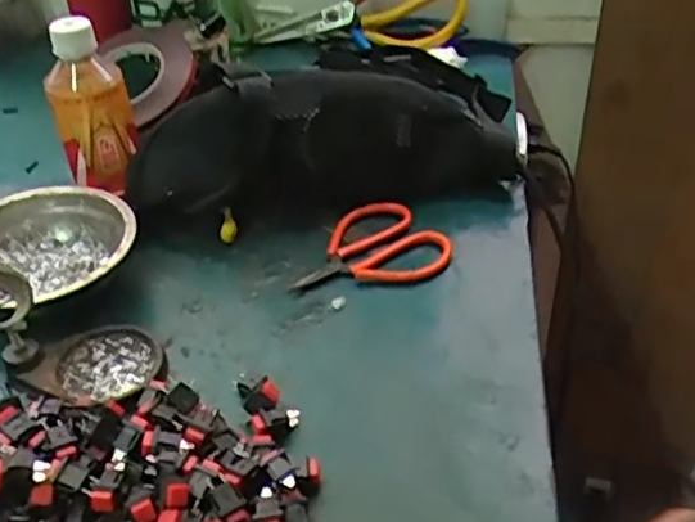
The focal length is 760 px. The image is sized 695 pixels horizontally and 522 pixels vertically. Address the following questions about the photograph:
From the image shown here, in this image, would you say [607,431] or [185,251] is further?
[607,431]

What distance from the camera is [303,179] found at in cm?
54.8

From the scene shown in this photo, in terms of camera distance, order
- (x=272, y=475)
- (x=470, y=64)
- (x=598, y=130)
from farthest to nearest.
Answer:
(x=598, y=130)
(x=470, y=64)
(x=272, y=475)

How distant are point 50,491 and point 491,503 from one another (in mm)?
213

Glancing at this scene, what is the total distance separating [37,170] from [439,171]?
0.341 metres

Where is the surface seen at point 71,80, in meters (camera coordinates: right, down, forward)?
(-0.200, -0.131, 0.540)

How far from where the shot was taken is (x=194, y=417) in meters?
0.392

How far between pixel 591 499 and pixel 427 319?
2.346 ft

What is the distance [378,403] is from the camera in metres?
0.418

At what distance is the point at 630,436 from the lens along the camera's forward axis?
1.056 m

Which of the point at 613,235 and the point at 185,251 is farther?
the point at 613,235

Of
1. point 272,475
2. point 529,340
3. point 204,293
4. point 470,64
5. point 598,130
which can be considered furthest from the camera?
point 598,130

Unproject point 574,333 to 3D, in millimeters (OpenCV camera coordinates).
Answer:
(293, 94, 990)

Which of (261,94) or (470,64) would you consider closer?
(261,94)

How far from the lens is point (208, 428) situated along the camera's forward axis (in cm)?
38.4

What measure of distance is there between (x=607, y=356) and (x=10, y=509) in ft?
2.779

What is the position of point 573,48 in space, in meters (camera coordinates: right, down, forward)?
(0.193, -0.182, 0.655)

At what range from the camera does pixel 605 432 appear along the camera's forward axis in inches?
41.26

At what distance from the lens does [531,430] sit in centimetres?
40.2

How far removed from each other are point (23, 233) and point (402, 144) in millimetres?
278

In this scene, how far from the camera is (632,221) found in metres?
0.988

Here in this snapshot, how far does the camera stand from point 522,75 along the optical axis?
0.702 m

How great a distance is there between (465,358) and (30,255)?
0.986ft
